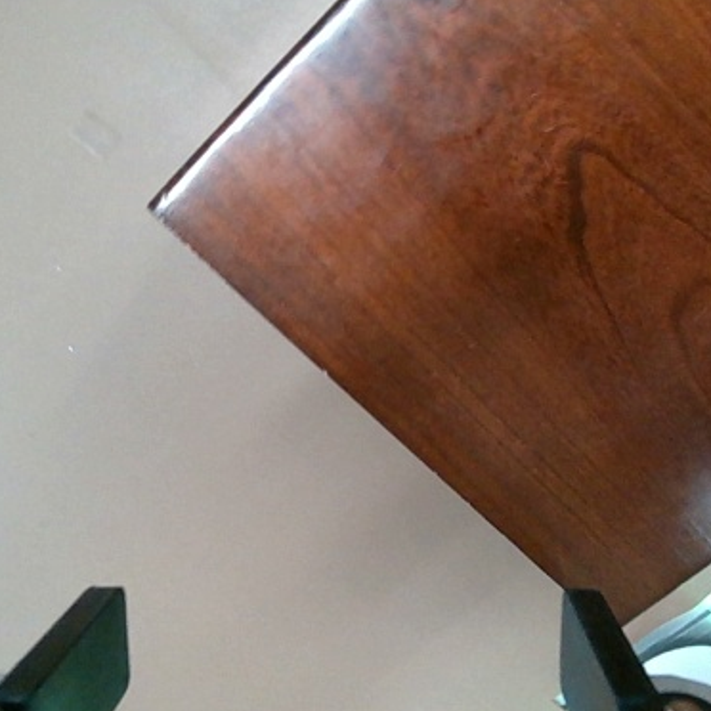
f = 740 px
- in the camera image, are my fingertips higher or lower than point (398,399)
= lower
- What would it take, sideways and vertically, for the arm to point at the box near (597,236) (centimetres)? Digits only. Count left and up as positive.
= -10.4, 9.4
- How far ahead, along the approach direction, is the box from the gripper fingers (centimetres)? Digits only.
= 18.5
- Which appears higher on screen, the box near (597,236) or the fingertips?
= the box near (597,236)
